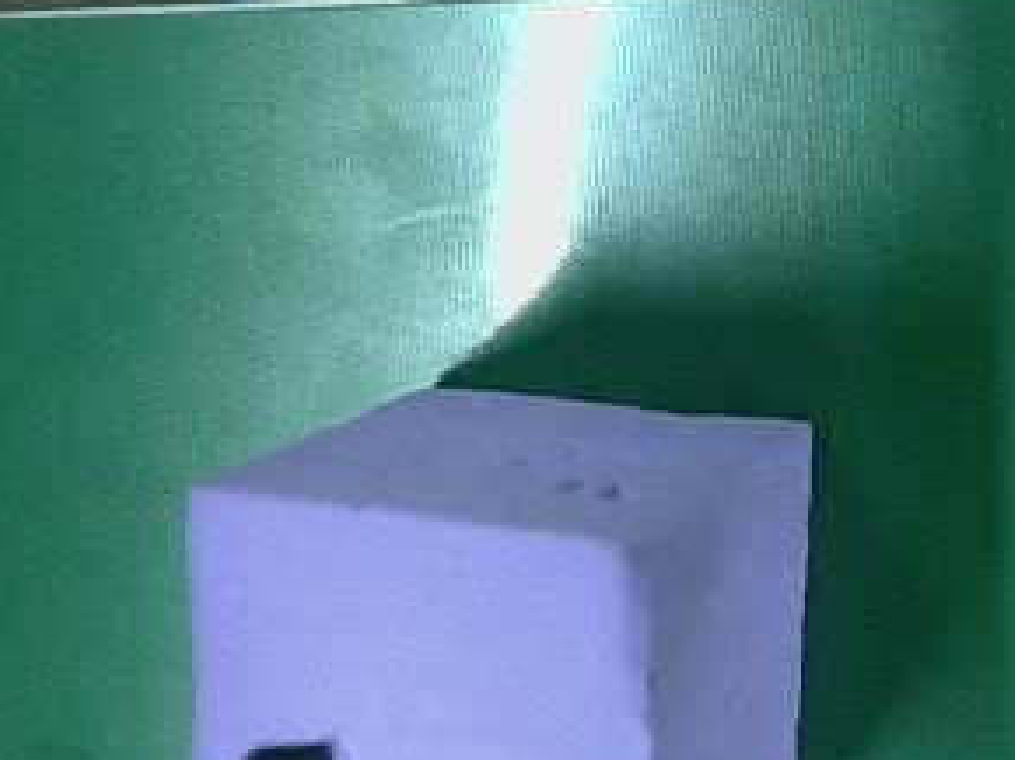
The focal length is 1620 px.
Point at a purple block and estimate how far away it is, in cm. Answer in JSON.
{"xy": [530, 604], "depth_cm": 18.5}
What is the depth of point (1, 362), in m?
0.26
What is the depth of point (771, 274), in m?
0.22
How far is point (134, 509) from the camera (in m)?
0.25
